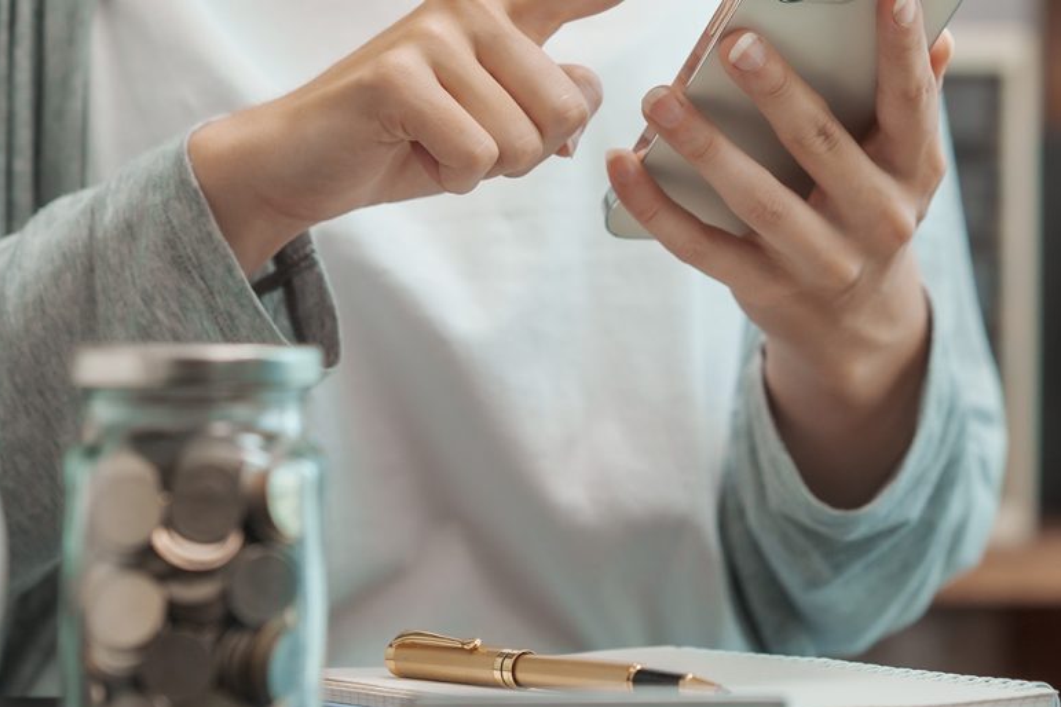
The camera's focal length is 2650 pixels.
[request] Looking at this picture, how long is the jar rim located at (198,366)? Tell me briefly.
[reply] Estimated 64 mm.
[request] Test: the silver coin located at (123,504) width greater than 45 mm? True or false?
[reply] false
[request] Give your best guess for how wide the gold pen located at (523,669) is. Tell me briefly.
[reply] 12 mm, roughly.
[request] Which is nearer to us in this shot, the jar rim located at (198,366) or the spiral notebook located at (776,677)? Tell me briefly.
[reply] Should be the jar rim.
